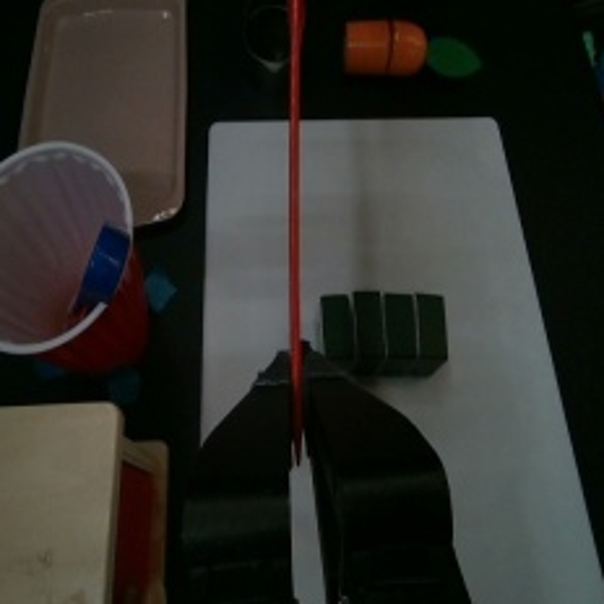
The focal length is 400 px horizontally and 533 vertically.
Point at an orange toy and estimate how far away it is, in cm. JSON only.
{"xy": [386, 42], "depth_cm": 35.6}
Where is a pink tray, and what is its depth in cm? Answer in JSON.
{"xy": [102, 63], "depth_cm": 38.7}
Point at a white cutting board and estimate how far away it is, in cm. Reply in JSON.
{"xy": [469, 230], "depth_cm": 33.0}
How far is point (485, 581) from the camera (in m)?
0.253
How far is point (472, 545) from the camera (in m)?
0.260
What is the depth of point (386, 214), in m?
0.335
